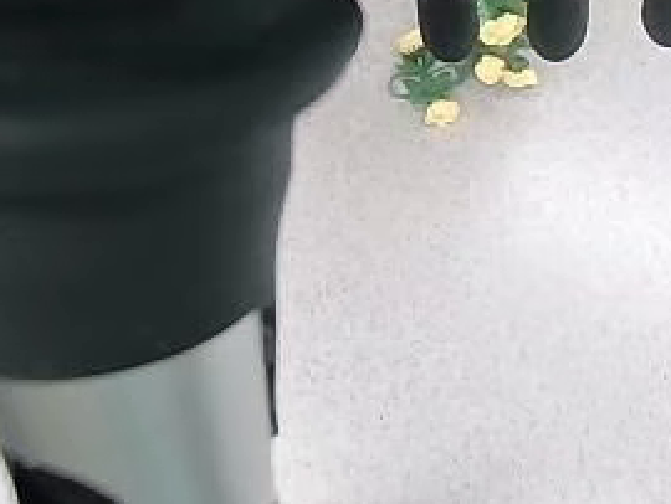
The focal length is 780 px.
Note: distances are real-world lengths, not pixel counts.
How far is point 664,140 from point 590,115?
62 millimetres

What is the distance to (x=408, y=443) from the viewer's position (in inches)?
22.16

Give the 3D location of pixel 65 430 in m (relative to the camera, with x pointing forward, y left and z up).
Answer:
(0.070, 0.022, -0.015)

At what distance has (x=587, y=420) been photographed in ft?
1.816

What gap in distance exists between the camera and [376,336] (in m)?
0.583

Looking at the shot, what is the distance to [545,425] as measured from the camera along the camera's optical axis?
556 mm

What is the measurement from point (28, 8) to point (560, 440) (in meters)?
0.554

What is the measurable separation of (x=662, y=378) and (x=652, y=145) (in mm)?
184

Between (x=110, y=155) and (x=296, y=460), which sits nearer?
(x=110, y=155)

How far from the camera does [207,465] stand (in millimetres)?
76

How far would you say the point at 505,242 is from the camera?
1.928 ft

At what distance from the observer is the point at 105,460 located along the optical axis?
0.072 meters

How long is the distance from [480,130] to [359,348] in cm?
19.7

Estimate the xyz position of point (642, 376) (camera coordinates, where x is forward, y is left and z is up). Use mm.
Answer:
(556, -227, -93)

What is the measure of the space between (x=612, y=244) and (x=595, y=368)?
9.7 centimetres

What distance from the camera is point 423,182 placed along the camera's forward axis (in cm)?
60.5

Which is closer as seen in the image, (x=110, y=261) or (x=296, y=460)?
(x=110, y=261)

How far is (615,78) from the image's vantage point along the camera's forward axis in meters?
0.607

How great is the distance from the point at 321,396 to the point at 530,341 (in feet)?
0.520

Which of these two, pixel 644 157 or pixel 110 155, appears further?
pixel 644 157

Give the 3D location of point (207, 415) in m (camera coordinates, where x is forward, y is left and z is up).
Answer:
(0.073, 0.011, -0.015)
